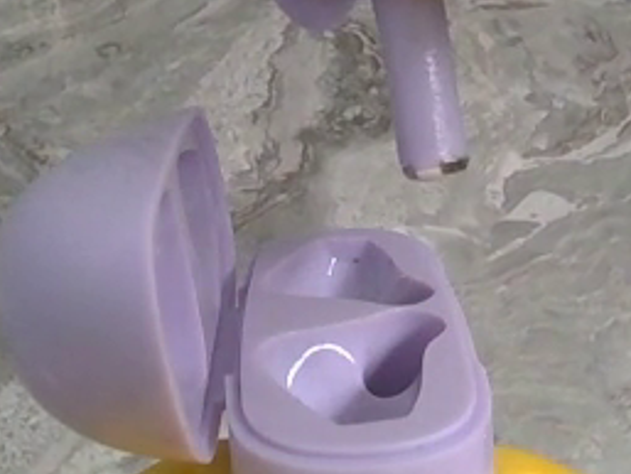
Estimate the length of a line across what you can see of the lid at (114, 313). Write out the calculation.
True size ≈ 2.5 cm
Edge pixels: (114, 136), (114, 445)
Apparent size = 445 − 136 = 309 px
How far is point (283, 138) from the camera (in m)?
0.463
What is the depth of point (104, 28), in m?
0.518
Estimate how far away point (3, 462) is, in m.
0.313
